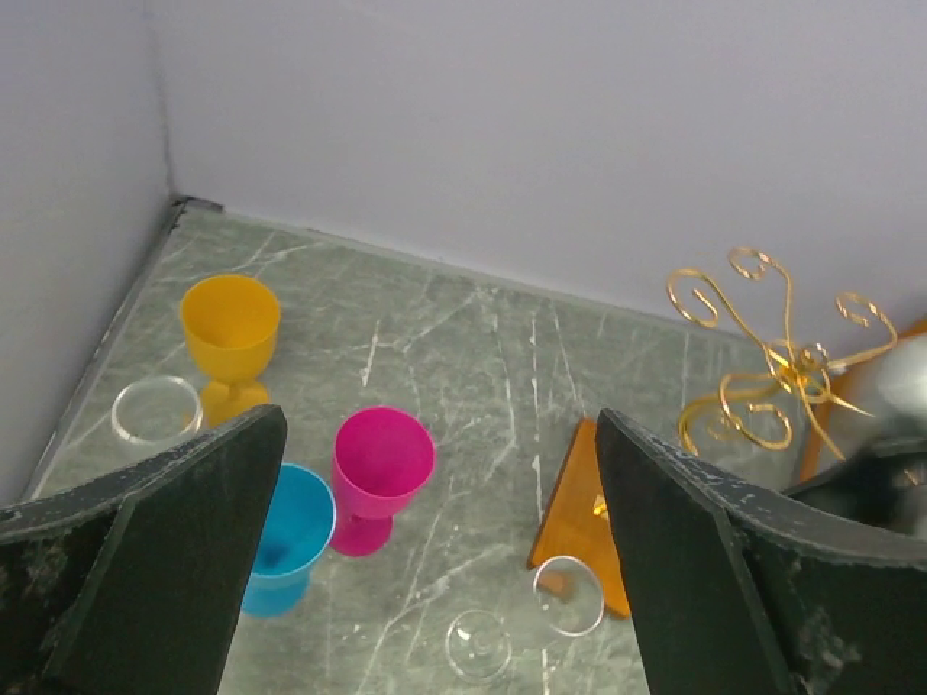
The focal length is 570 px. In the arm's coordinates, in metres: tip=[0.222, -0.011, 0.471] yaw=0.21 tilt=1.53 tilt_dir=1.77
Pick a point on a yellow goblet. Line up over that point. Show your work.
Yellow goblet: at (229, 312)
Where the gripper would land: (307, 675)
Error right in the picture: about -0.133 m
Error up in the picture: about 0.275 m
Picture right, in the arm's axes = (cos(yaw), sin(yaw)) = (cos(0.21), sin(0.21)) = (0.978, 0.208)
Picture up, in the arm's axes = (-sin(yaw), cos(yaw)) = (-0.208, 0.978)
Move = error right * picture right + error up * picture up = -0.133 * (0.978, 0.208) + 0.275 * (-0.208, 0.978) = (-0.187, 0.241) m
New position = tip + move = (0.222, -0.011) + (-0.187, 0.241) = (0.035, 0.230) m
Distance to move = sqrt((-0.187)^2 + 0.241^2) = 0.305 m
Lined up before moving (within 0.02 m)? 0.305 >= 0.02, so no
